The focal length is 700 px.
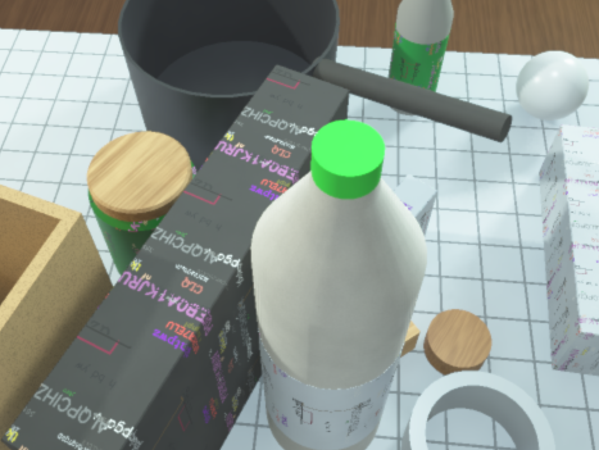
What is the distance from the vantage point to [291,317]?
0.34m

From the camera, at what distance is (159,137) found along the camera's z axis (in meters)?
0.54

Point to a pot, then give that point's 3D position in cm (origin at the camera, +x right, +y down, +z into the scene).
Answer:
(241, 39), at (-6.4, -20.5, 77.0)

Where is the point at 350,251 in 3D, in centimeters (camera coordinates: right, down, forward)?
(2.2, 1.2, 31.0)

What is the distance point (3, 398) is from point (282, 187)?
19.4cm

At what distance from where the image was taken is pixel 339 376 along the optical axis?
378 mm

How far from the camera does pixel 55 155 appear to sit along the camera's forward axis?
0.69 meters

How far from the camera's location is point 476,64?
75.8 cm

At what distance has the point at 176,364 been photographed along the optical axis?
0.36 metres

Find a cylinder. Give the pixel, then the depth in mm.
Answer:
(457, 341), 556 mm

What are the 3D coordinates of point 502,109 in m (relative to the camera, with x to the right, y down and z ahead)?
(0.206, -0.118, 0.722)

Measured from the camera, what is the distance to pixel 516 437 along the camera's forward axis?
0.53m

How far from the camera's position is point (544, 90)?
0.67m

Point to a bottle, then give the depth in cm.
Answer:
(423, 27), 62.3 cm
